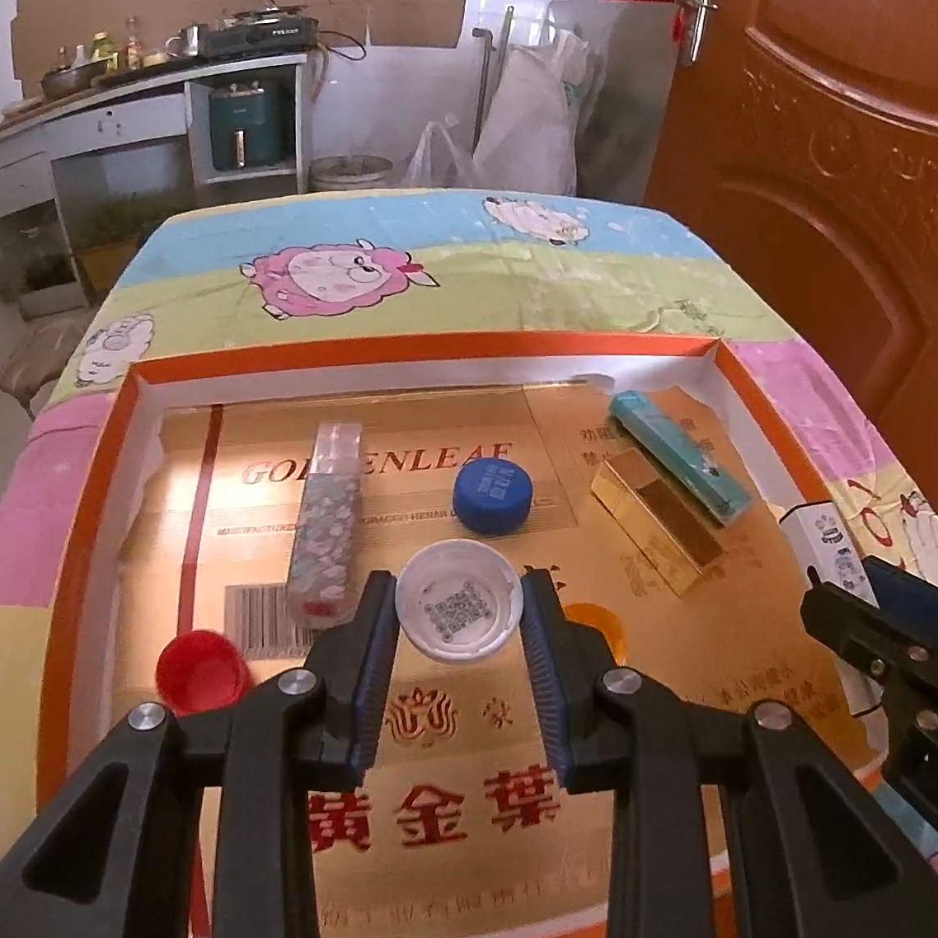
**Question:** what depth is the gold box at (652, 512) at
A rough figure will do. Tell me briefly.
**Answer:** 18 cm or so.

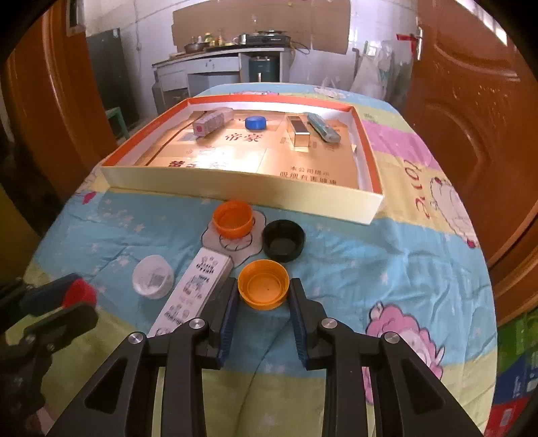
**Question:** what depth is the cartoon-print quilt at (410, 273) at
A rough figure will do. Tell me briefly.
**Answer:** 13 cm or so.

